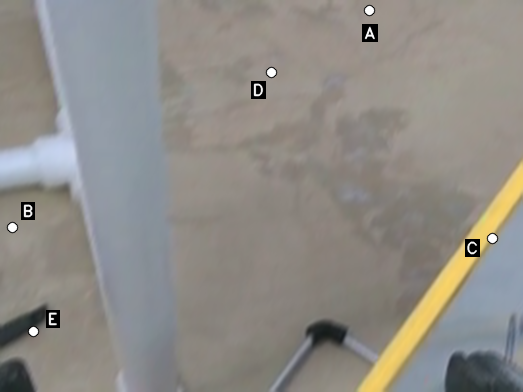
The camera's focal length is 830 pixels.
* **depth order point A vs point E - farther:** point A
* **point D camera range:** 63.2 cm
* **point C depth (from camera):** 22.7 cm
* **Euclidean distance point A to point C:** 48.3 cm
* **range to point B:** 53.5 cm
